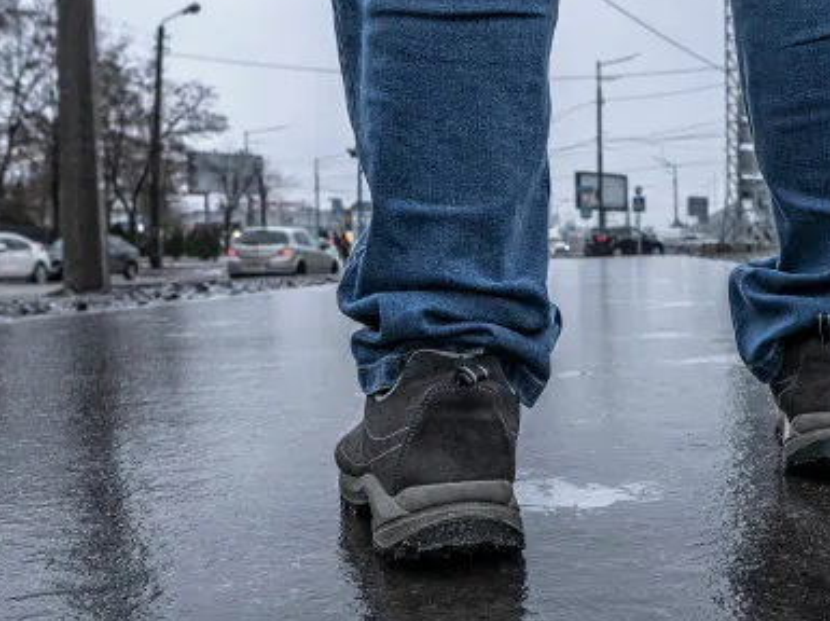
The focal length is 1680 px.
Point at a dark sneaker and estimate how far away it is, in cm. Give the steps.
Pixel: (438, 460)
Endpoints: (423, 557), (453, 354)
Apparent span = √((453 - 423)² + (557 - 354)²) = 205 px
True span ≈ 11.8 cm
Depth = focal length × true span / apparent span = 1680 × 11.8 / 205 = 96.7 cm
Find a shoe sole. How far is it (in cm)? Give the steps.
Pixel: (438, 518)
Endpoints: (343, 501), (524, 529)
Apparent span = √((524 - 343)² + (529 - 501)²) = 183 px
True span ≈ 10.3 cm
Depth = focal length × true span / apparent span = 1680 × 10.3 / 183 = 94.6 cm
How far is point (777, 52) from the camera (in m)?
1.222
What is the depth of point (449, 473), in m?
0.954
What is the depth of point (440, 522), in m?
0.940
